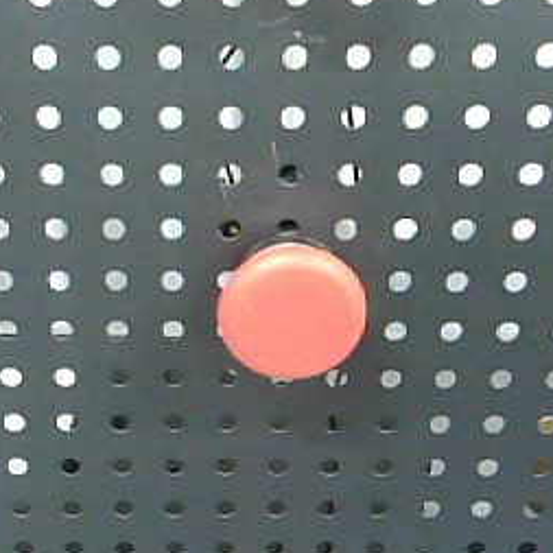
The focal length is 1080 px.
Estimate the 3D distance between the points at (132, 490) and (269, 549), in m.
0.05
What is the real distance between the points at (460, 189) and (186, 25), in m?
0.08
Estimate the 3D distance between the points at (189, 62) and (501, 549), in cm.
18.5
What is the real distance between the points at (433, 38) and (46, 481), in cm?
17.1
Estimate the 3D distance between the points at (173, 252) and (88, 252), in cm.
2.4
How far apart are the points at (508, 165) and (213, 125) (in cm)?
7.8
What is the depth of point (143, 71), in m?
0.27
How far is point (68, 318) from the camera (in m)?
0.30
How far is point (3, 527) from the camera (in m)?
0.34
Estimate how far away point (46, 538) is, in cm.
33.9
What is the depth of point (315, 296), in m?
0.27
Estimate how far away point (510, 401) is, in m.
0.32
